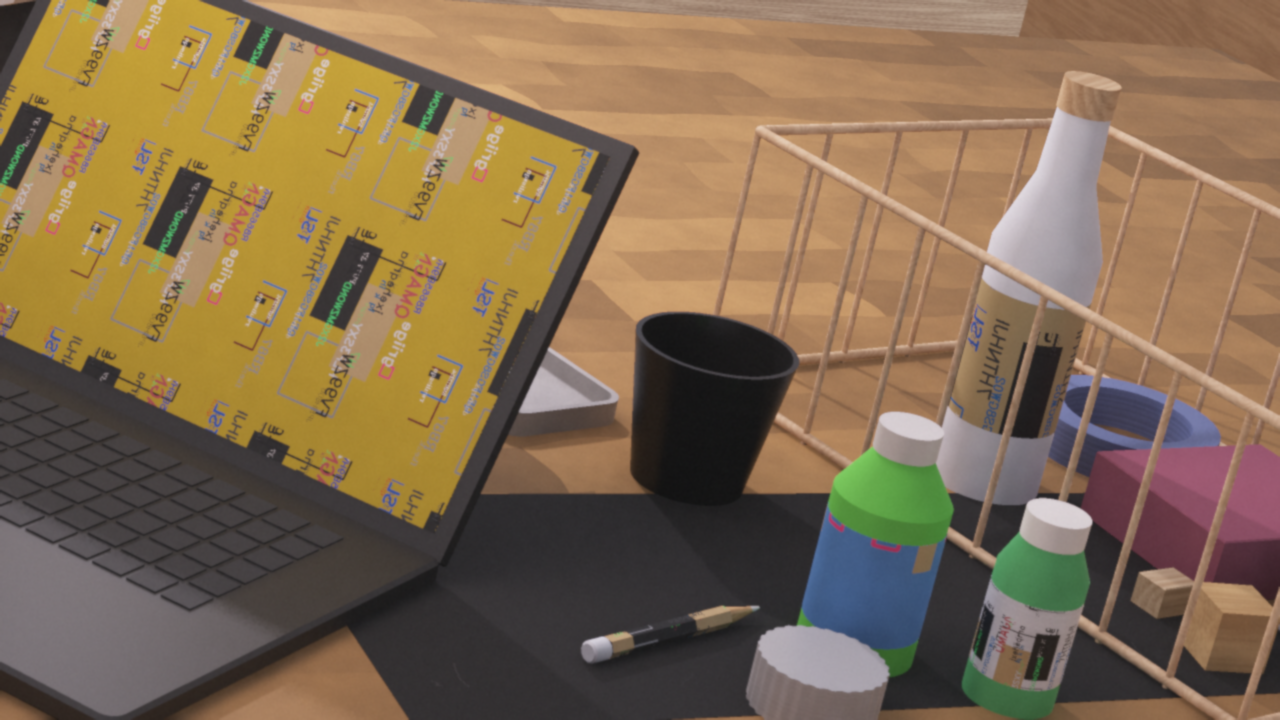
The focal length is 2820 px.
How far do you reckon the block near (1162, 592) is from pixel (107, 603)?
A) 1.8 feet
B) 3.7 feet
A) 1.8 feet
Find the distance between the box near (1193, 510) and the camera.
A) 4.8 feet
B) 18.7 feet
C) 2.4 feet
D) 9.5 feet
A) 4.8 feet
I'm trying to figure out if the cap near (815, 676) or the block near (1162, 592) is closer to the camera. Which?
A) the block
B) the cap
B) the cap
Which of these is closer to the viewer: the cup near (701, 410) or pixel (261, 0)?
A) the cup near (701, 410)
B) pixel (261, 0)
A) the cup near (701, 410)
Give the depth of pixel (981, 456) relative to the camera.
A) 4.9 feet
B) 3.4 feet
A) 4.9 feet
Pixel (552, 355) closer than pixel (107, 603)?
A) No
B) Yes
A) No
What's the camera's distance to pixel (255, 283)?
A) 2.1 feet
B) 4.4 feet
B) 4.4 feet
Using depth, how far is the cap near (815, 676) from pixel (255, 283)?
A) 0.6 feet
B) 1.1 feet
B) 1.1 feet
